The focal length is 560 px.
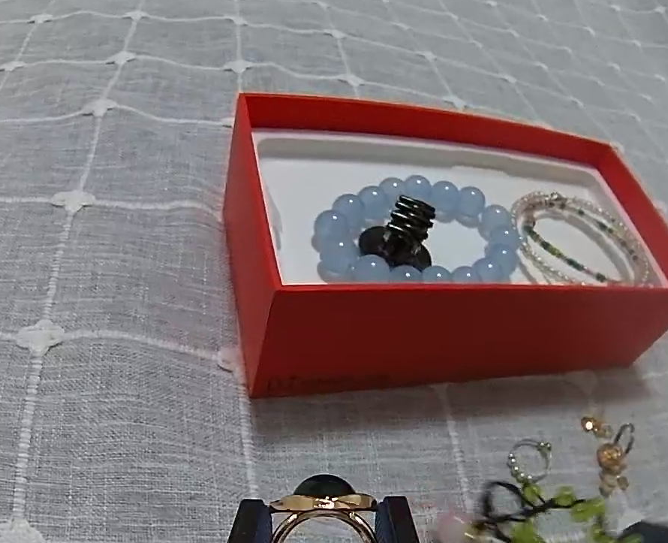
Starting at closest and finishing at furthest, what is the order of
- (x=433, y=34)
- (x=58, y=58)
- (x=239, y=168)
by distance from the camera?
1. (x=239, y=168)
2. (x=58, y=58)
3. (x=433, y=34)

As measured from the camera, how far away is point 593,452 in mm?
191

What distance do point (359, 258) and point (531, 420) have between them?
91mm

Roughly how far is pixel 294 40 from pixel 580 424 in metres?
0.296

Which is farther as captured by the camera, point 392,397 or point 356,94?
point 356,94

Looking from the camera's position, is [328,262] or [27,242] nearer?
[328,262]

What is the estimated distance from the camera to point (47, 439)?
0.479 ft

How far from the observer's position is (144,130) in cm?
25.6

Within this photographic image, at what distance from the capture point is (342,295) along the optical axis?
14.4cm

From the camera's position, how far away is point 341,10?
427 mm

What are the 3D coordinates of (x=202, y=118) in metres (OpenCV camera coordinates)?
(-0.065, -0.079, 0.272)

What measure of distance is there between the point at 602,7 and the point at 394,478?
698 mm

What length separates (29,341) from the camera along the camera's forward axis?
0.167m

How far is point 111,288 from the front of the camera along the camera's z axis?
0.188 meters

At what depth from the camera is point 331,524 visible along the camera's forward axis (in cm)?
15.0

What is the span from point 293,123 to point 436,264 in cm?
7.5

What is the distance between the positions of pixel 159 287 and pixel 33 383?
5.7 centimetres

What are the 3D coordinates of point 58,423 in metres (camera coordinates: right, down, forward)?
(-0.084, 0.043, 0.150)

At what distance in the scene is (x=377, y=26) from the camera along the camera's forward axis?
41.8cm

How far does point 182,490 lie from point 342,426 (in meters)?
0.056

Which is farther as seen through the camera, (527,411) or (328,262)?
(527,411)

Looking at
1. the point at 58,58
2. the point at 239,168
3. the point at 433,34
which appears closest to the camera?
the point at 239,168

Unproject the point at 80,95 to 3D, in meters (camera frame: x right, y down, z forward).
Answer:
(-0.133, -0.099, 0.270)
